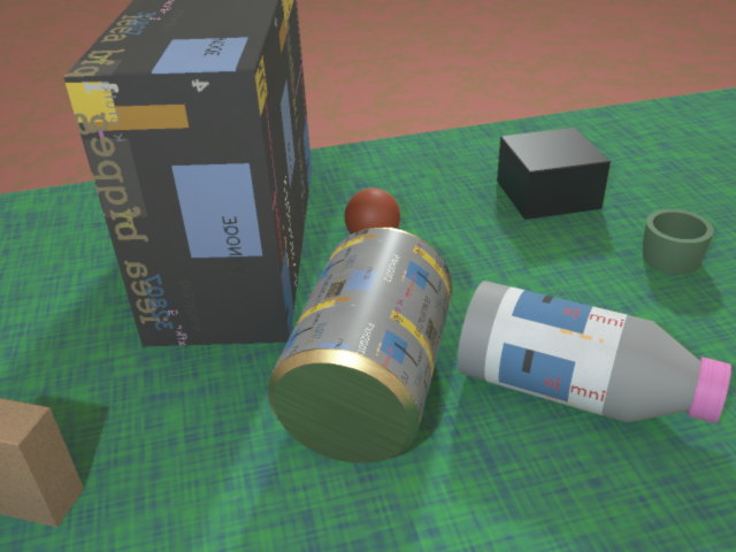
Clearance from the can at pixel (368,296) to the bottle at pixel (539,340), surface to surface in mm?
10 millimetres.
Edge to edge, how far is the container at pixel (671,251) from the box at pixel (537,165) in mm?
52 millimetres.
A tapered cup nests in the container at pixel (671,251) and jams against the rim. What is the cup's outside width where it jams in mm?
33 millimetres.
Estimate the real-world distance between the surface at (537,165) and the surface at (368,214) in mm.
131 millimetres.
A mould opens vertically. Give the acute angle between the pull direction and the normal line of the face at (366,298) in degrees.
6 degrees.
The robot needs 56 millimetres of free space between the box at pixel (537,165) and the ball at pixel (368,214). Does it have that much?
Yep.
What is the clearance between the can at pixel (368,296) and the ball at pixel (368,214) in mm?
71 millimetres.
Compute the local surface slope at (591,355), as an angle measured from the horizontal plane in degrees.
46 degrees.
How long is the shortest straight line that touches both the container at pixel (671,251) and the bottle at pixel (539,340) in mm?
103 millimetres.
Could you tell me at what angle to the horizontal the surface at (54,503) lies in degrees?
90 degrees.
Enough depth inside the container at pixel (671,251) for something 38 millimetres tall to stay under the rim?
Nope.
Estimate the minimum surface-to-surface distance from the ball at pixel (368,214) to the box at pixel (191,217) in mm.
31 millimetres.
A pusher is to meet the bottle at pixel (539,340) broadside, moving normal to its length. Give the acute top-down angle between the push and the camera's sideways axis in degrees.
63 degrees.
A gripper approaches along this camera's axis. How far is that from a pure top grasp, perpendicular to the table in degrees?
54 degrees.
